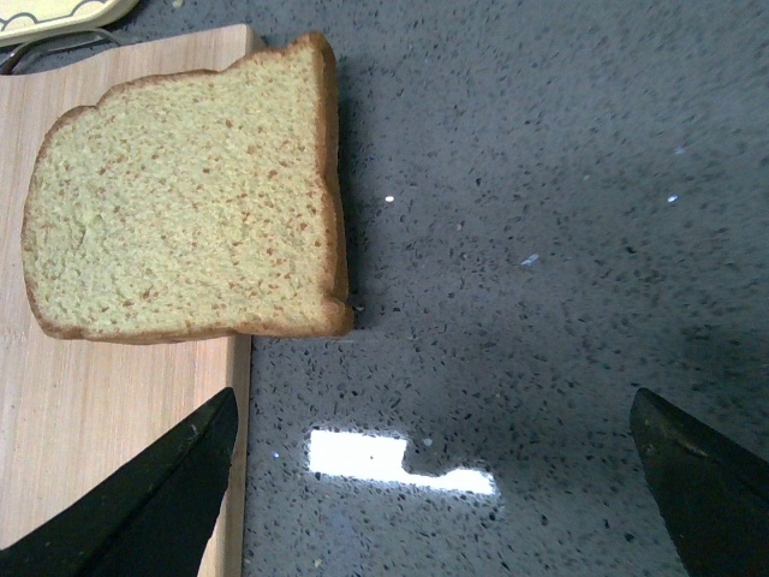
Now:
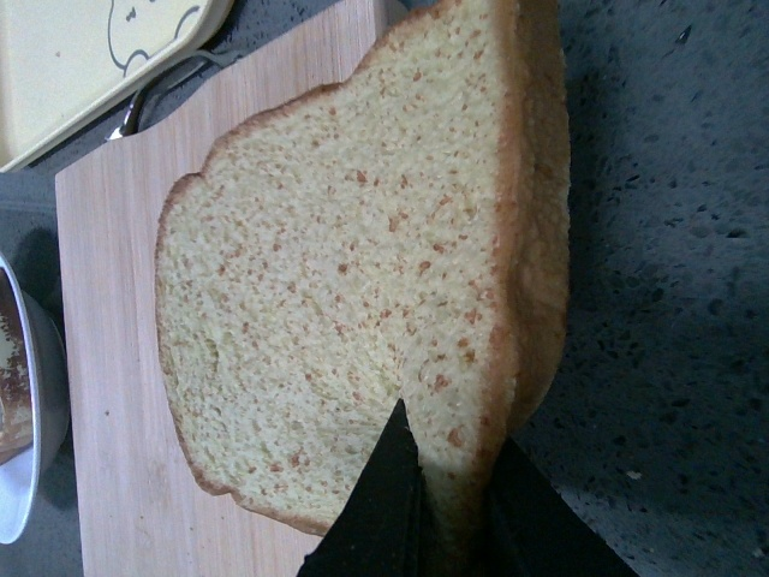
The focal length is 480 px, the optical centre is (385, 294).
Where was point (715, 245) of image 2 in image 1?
[404, 188]
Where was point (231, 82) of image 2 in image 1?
[129, 55]
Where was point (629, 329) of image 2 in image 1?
[363, 232]
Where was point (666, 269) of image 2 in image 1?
[383, 201]
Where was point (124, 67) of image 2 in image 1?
[5, 22]
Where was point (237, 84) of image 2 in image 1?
[135, 57]
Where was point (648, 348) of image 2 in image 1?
[372, 241]
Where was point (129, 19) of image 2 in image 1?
out of view
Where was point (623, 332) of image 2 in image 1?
[360, 234]
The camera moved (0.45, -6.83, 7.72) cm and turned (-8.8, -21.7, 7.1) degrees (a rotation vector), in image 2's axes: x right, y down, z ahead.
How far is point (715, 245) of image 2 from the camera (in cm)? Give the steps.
Same point in image 1: (404, 188)
Lens distortion: small
Without the rotation = (404, 188) rotated by (8.8, 21.7, -7.1) degrees = (583, 79)
Disparity in y = 79 - 245 = -166 px
Pixels from centre = 79 - 294 = -215 px
Depth = (focal length × move down - pixels from centre × move ahead) / disparity = (480 × (-6.83) - (-215) × 7.72) / (-166) = (-3278.4 - (-1659.8)) / (-166) = -1618.6 / (-166) = 9.8 cm
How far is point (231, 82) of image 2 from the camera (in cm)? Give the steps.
Same point in image 1: (129, 55)
Lens distortion: small
Without the rotation = (129, 55) rotated by (8.8, 21.7, -7.1) degrees = (291, 16)
Disparity in y = 16 - 82 = -66 px
Pixels from centre = 16 - 294 = -278 px
Depth = (focal length × move down - pixels from centre × move ahead) / disparity = (480 × (-6.83) - (-278) × 7.72) / (-66) = (-3278.4 - (-2146.16)) / (-66) = -1132.24 / (-66) = 17.2 cm
